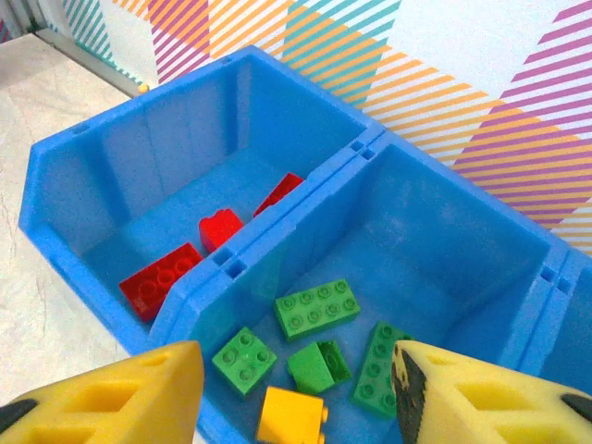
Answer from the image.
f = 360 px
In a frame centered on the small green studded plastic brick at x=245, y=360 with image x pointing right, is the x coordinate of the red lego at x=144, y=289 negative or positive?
Negative.
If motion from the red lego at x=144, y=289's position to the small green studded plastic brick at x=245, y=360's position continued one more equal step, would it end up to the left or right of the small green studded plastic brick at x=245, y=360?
Right.
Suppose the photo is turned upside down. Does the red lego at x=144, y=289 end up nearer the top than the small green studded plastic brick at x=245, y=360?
No.
